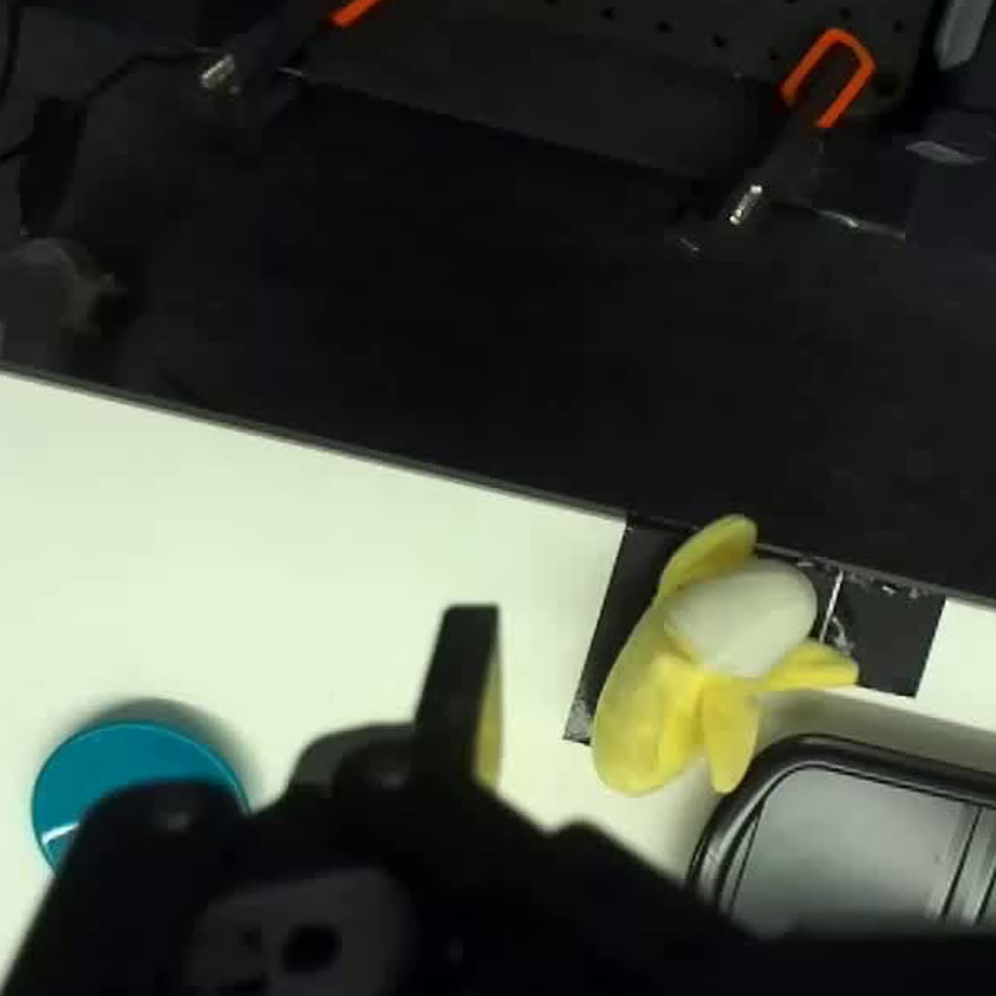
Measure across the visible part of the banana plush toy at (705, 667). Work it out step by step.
Real span: about 11.9 cm
Edges: (592, 762), (809, 580)
Span in pixels = sqrt((809 - 592)^2 + (762 - 580)^2) = 283 px
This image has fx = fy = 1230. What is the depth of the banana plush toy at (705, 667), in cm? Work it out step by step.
Distance from the camera = focal length * real span / span in pixels = 1230 * 11.9 / 283 = 51.7 cm
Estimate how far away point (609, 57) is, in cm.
54.3
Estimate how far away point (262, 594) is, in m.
0.559
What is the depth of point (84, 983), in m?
0.088
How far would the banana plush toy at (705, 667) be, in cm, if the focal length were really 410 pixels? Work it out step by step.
Distance from the camera = focal length * real span / span in pixels = 410 * 11.9 / 283 = 17.2 cm
